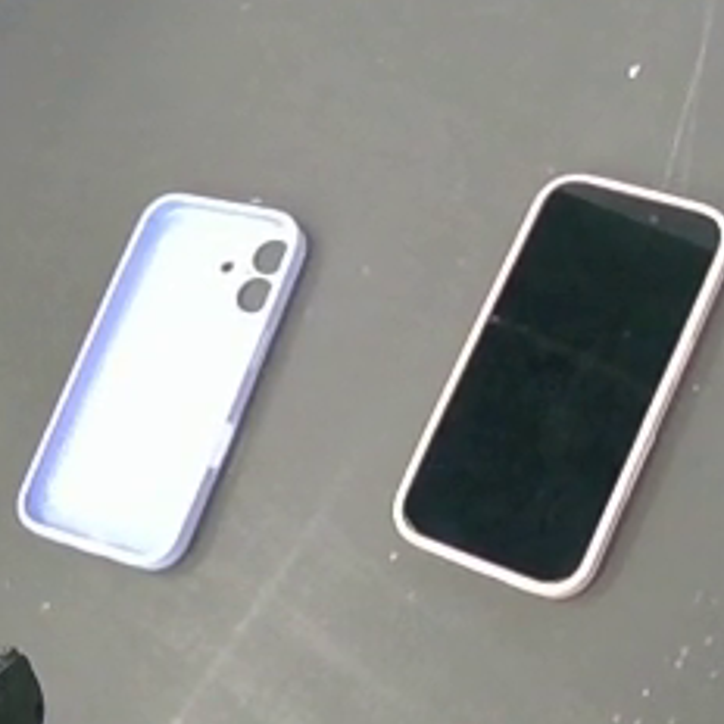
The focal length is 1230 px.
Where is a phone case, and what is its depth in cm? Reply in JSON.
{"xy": [166, 379], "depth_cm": 48.9}
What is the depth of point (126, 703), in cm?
45.3
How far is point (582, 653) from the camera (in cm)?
41.1
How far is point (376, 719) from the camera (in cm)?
42.4
